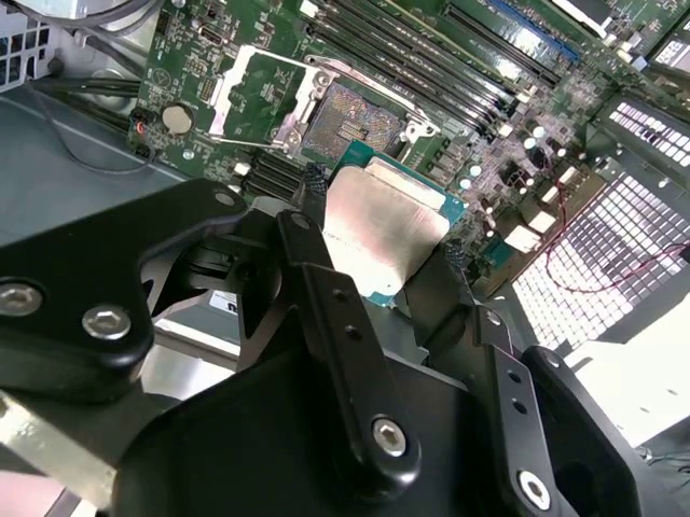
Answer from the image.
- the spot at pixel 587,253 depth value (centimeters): 28
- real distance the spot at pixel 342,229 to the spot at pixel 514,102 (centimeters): 21
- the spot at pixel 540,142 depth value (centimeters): 31
